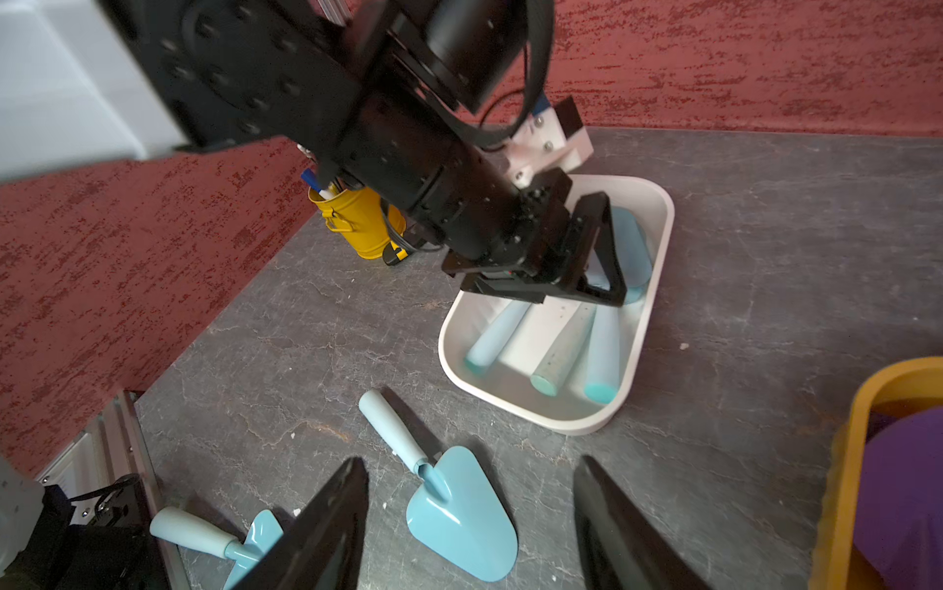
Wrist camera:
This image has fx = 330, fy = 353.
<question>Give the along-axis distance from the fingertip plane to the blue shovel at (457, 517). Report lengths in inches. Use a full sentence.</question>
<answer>The gripper's remaining advance to be level with the blue shovel at (457, 517) is 3.8 inches.</answer>
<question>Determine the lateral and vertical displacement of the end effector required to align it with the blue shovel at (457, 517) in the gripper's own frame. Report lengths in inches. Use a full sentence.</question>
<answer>The alignment correction needed for the blue shovel at (457, 517) in the tool frame is 0.3 inches to the left and 7.1 inches down.</answer>
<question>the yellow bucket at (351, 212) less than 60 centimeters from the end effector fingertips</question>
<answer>Yep.</answer>
